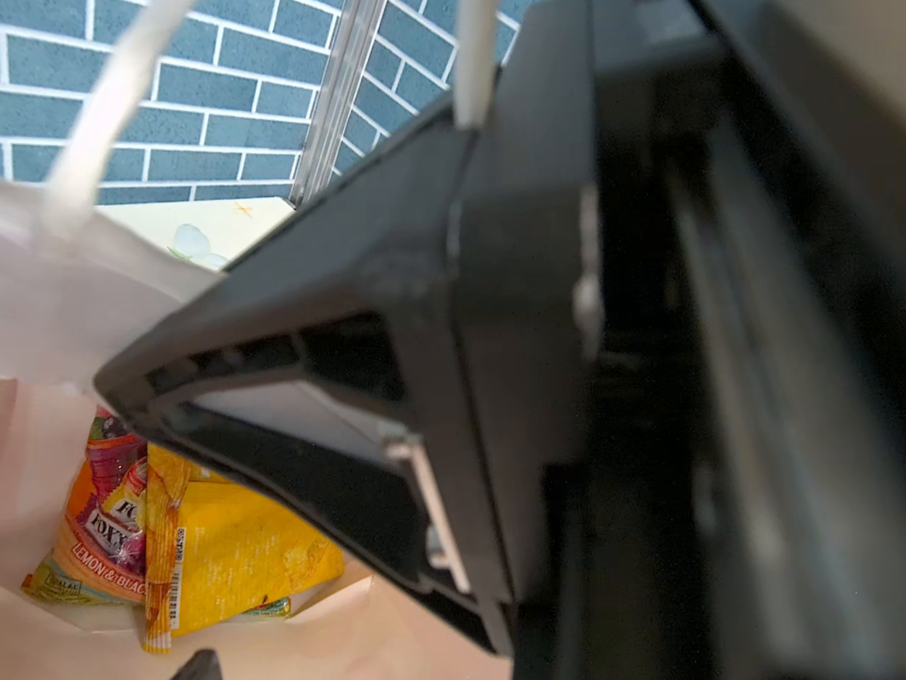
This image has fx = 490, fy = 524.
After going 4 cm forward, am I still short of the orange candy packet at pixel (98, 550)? Yep
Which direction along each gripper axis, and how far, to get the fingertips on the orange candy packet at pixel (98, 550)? 12.5 cm left, then 5.5 cm down, then 8.8 cm forward
